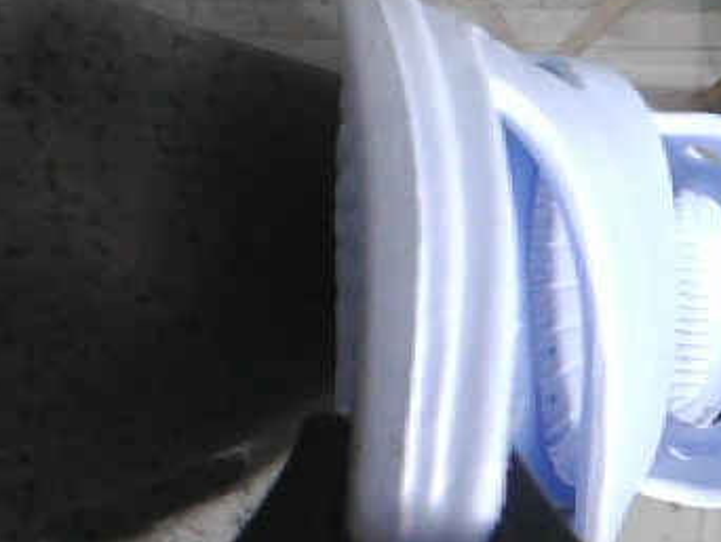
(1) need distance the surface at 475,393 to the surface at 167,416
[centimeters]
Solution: 10.9 cm
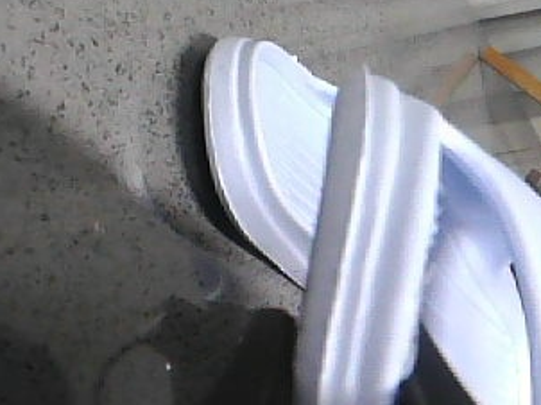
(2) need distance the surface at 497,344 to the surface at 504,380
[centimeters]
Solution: 0.6 cm
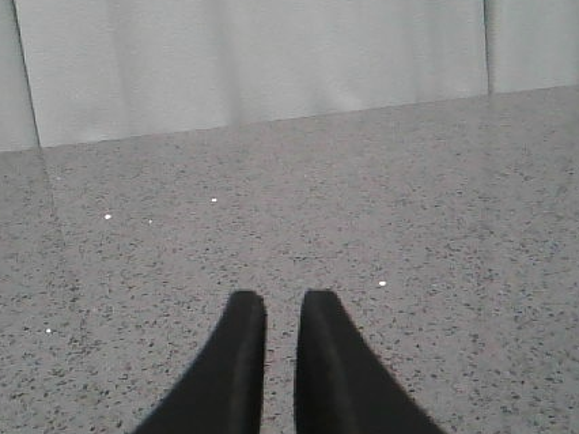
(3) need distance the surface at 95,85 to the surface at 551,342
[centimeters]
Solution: 45.5 cm
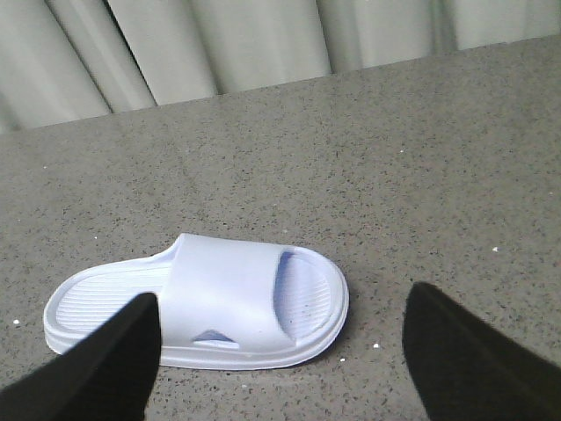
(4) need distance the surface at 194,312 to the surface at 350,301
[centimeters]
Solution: 11.5 cm
